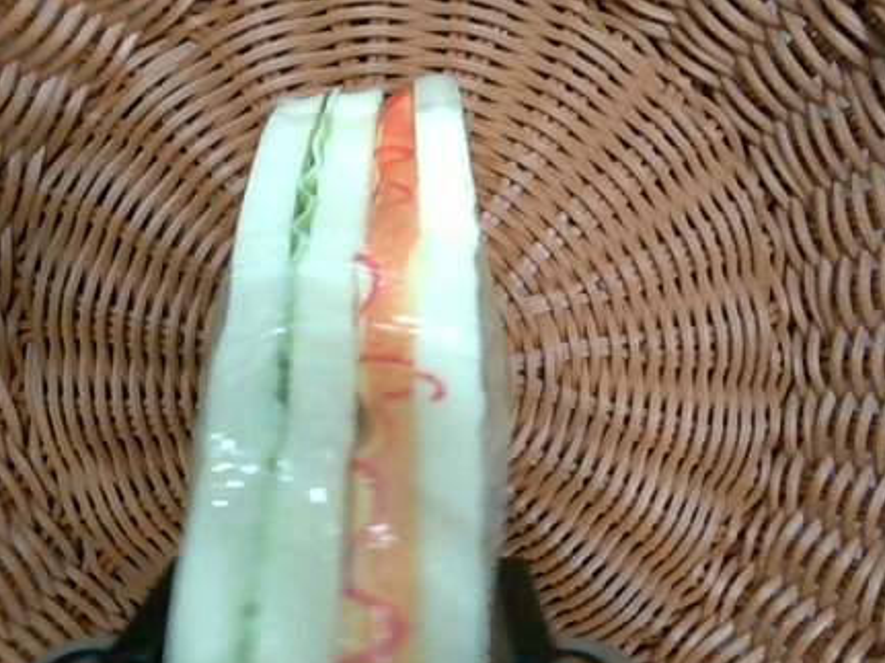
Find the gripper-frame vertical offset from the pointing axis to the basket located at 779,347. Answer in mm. up by 39
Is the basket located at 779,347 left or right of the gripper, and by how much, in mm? right by 115
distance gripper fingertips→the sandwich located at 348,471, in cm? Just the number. 4.9
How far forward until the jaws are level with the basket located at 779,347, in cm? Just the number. 6.6
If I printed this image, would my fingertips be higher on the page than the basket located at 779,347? no
